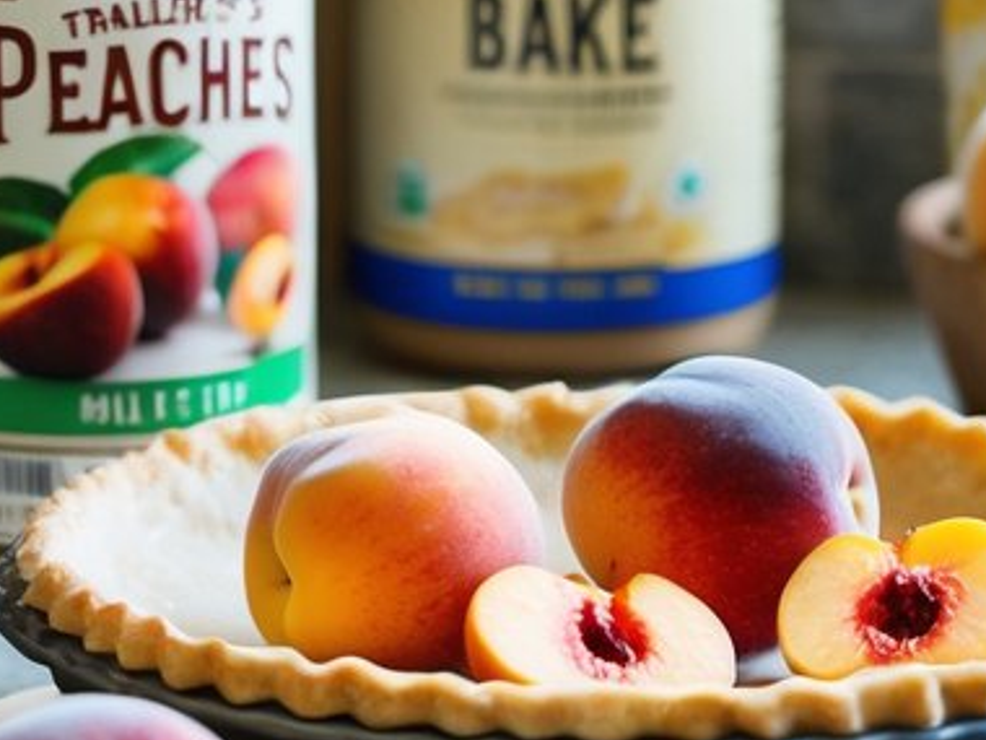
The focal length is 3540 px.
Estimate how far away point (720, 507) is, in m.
0.94
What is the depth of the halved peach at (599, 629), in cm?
90.6
